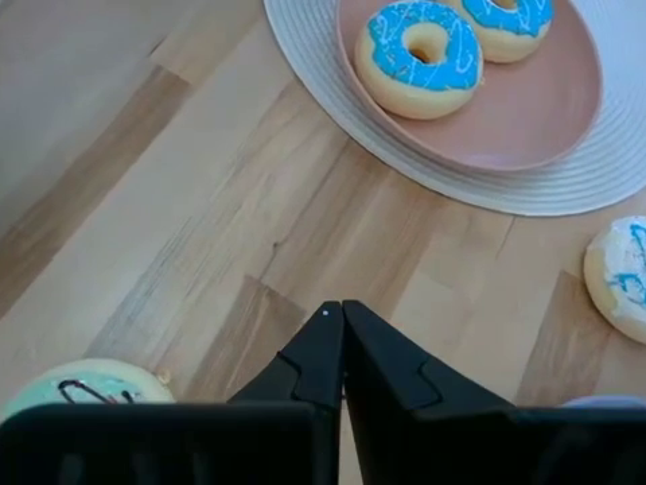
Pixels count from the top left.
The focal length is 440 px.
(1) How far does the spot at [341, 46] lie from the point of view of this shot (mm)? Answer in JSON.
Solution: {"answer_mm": 271}
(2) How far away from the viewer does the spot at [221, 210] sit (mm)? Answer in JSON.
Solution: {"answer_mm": 252}
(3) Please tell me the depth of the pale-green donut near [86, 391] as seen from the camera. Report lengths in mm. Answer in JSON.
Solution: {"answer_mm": 182}
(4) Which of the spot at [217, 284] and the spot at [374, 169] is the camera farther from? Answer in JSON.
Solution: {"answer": "spot at [374, 169]"}
